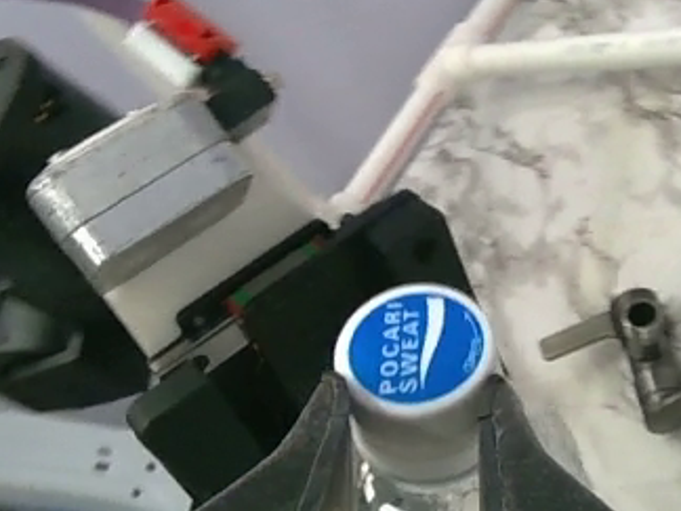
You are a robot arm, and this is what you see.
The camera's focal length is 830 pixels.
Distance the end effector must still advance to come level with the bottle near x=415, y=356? 0.2 inches.
